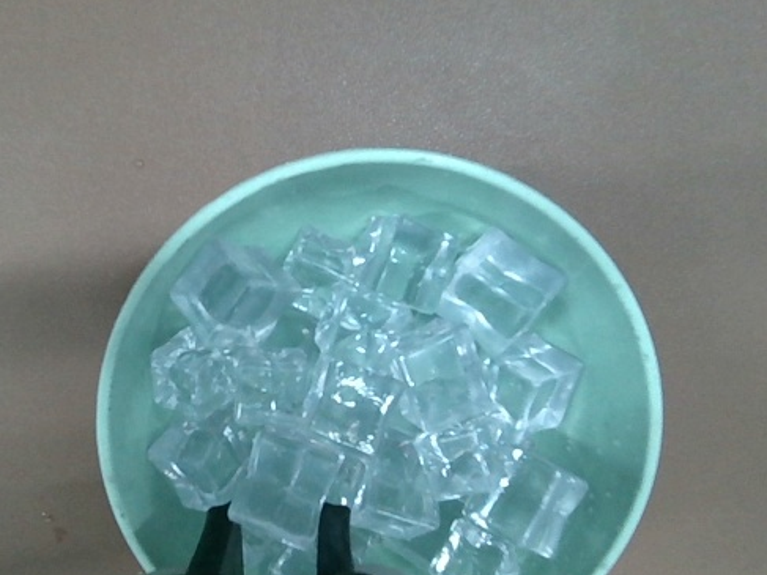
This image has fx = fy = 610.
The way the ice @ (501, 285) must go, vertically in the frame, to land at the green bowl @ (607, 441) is down.
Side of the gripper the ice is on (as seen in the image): right
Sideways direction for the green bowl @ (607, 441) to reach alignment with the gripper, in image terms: left.
